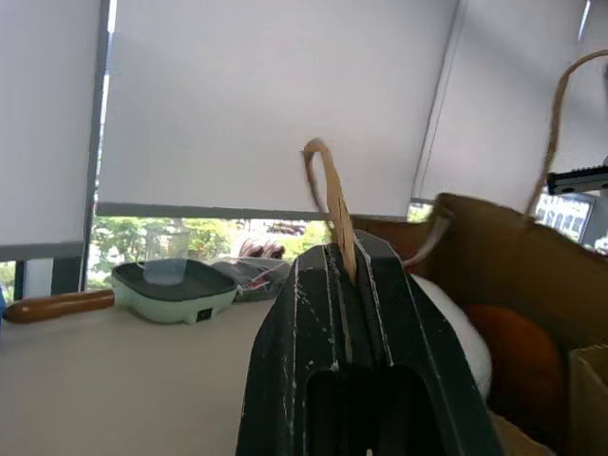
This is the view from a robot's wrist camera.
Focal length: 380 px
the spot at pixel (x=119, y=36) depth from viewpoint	67.0 centimetres.
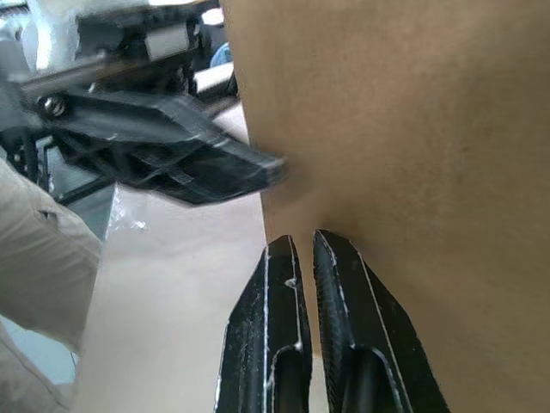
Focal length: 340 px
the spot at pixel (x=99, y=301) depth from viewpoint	21.8 centimetres.
